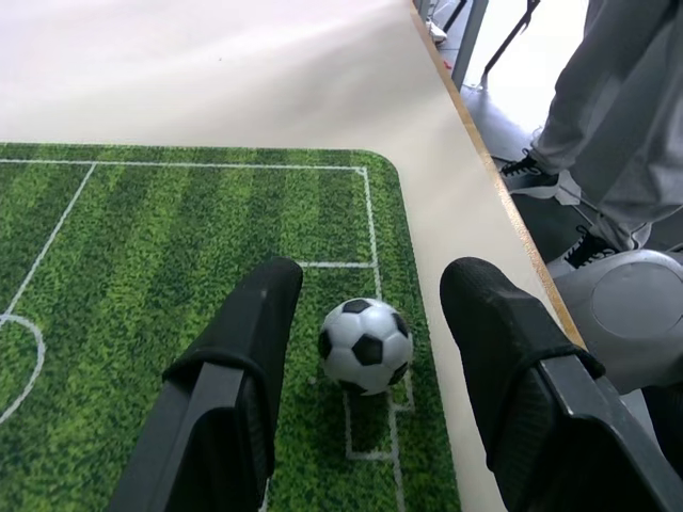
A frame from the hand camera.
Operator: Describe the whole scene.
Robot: Two black gripper fingers reach over a mat printed like a soccer field, with a black and white ball between them. The mat lies on a pale tabletop with a brown edge. Beyond the table, the legs of someone in grey pants and dark shoes with white laces are visible.
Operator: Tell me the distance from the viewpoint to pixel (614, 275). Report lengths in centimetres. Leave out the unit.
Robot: 27.5
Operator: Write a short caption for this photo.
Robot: A black gripper is poised around a small soccer ball on a miniature green pitch.
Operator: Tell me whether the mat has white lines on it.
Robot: Yes, the green mat is marked with white lines.
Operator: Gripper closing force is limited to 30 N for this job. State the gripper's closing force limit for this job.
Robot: The closing force limit is 30 N.
